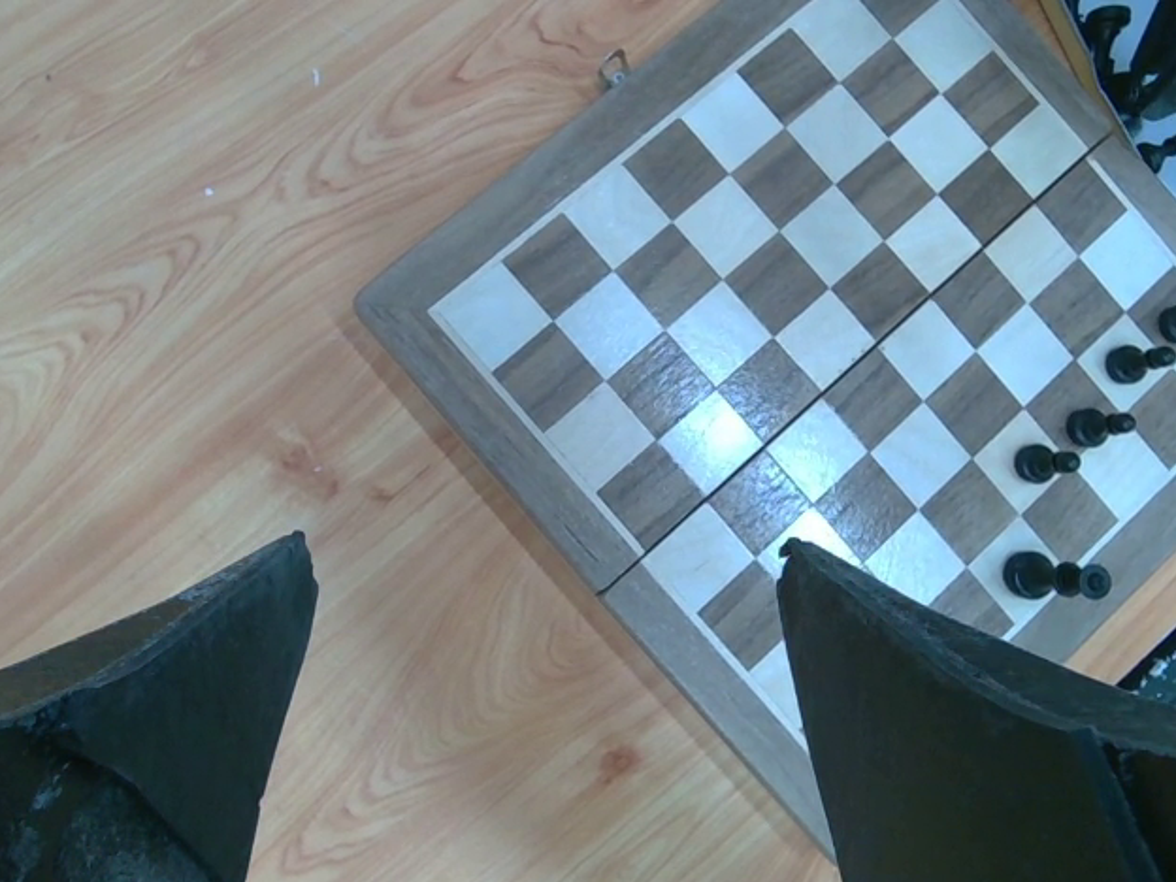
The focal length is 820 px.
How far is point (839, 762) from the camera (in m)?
0.119
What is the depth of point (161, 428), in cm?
31.6
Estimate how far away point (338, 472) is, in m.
0.321
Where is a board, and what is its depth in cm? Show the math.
Position in the image: (790, 291)
Opposite edges: (622, 87), (1086, 635)
Size in pixels = √((1086 − 622)² + (635 − 87)²) = 718 px
True size ≈ 28.3 cm
Depth = focal length × true size ÷ size in pixels = 820 × 28.3 ÷ 718 = 32.3 cm
